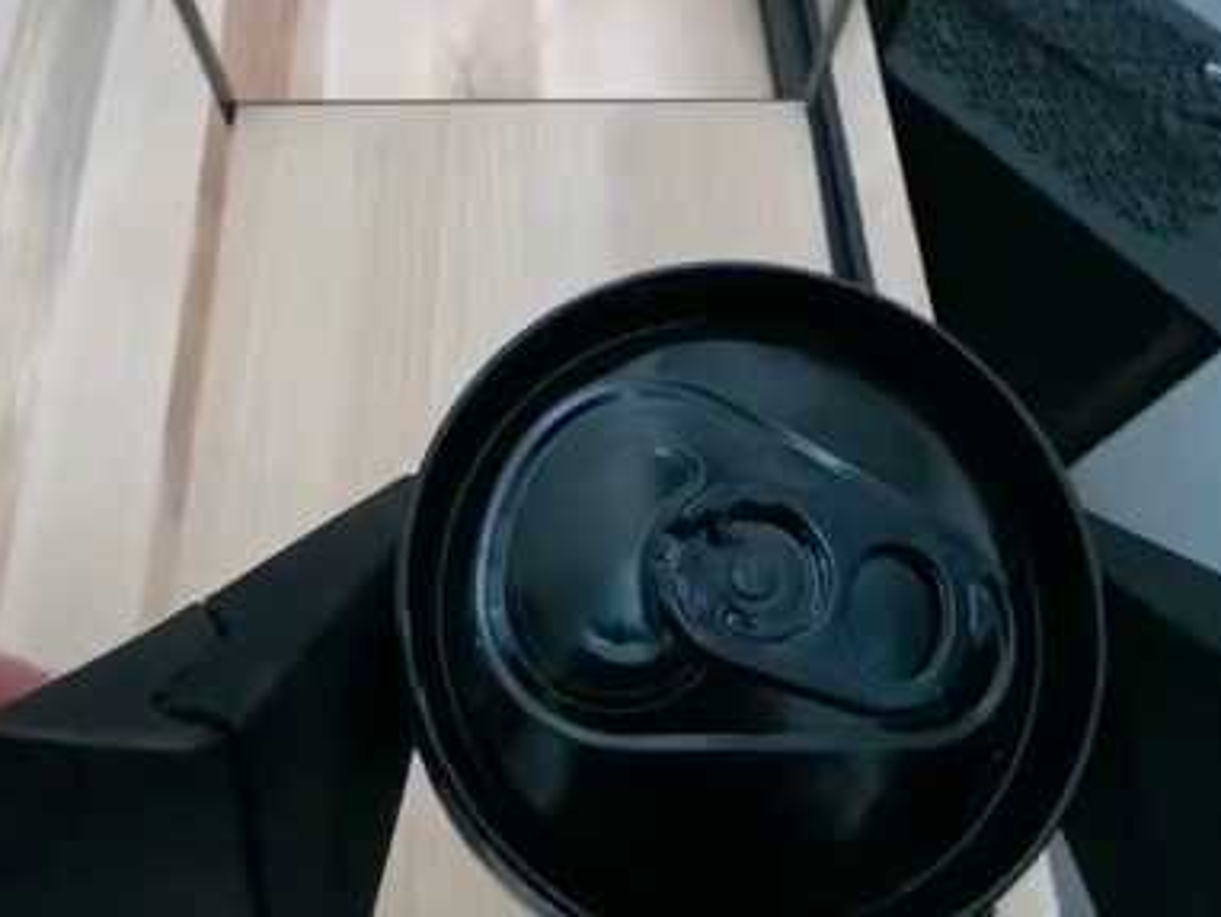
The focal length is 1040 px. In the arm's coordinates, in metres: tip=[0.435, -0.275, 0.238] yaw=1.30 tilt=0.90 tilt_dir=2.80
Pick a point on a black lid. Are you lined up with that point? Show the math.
Black lid: pixel (736, 579)
Going straight down, the gripper lands at: (716, 522)
Gap right in the picture: about -0.005 m
Gap up in the picture: about -0.017 m
Picture right, in the arm's axes = (cos(yaw), sin(yaw)) = (cos(1.30), sin(1.30)) = (0.267, 0.964)
Picture up, in the arm's axes = (-sin(yaw), cos(yaw)) = (-0.964, 0.267)
Move = gap right * picture right + gap up * picture up = -0.005 * (0.267, 0.964) + (-0.017) * (-0.964, 0.267) = (0.015, -0.009) m
New position = tip + move = (0.435, -0.275) + (0.015, -0.009) = (0.450, -0.284) m
Distance to move = sqrt(0.015^2 + (-0.009)^2) = 0.017 m
Lined up (within 0.02 m)? 0.017 < 0.02, so yes
